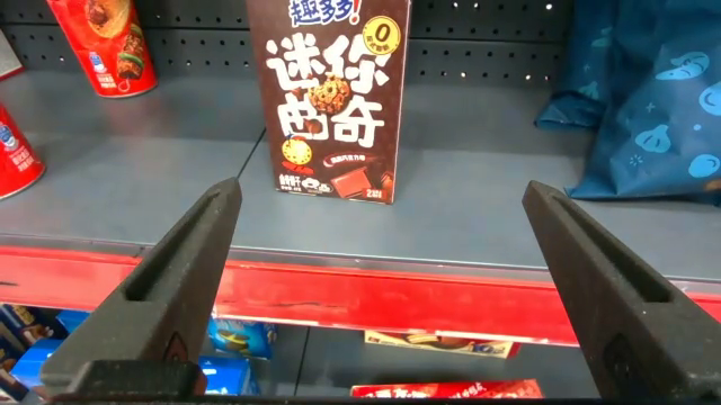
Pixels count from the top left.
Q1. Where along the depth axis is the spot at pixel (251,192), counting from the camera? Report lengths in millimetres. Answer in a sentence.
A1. The photo places the spot at pixel (251,192) at a depth of 291 mm.

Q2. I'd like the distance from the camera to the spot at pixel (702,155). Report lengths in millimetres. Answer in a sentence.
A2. The photo places the spot at pixel (702,155) at a depth of 241 mm.

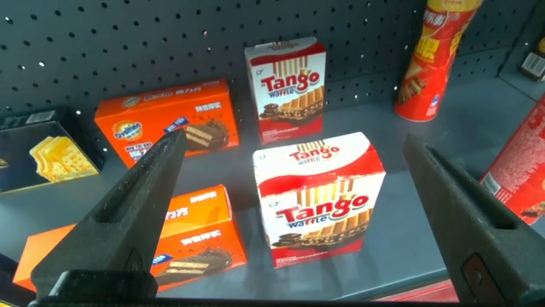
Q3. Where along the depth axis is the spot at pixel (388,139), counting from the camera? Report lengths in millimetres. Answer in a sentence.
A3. The photo places the spot at pixel (388,139) at a depth of 430 mm.

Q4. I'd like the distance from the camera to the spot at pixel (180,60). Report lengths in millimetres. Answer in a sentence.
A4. The photo places the spot at pixel (180,60) at a depth of 374 mm.

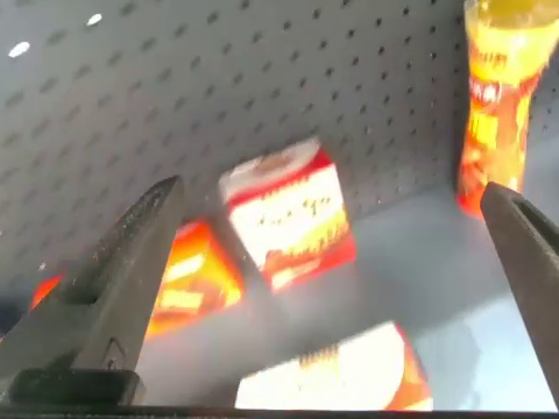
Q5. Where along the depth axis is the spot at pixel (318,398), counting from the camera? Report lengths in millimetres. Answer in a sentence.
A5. The photo places the spot at pixel (318,398) at a depth of 201 mm.

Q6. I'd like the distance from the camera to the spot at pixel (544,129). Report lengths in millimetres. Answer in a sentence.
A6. The photo places the spot at pixel (544,129) at a depth of 459 mm.

